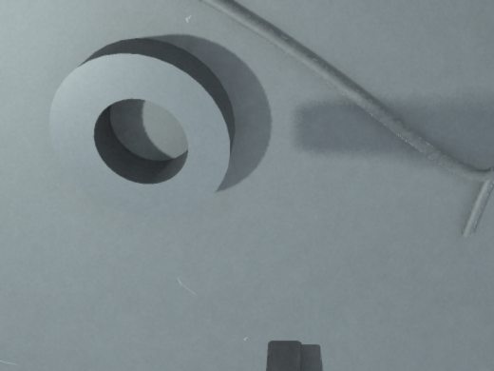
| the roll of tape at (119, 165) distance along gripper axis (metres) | 0.101 |
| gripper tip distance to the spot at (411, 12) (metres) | 0.147 |
